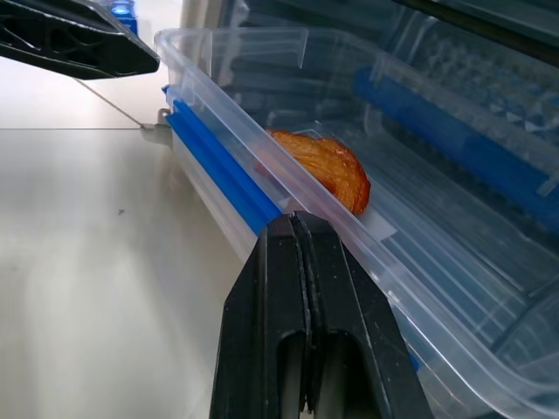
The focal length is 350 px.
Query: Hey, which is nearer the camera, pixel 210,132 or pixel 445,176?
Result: pixel 210,132
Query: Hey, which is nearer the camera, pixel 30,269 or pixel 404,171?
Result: pixel 30,269
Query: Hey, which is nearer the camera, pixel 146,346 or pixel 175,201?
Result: pixel 146,346
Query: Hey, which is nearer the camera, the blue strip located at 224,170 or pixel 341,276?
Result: pixel 341,276
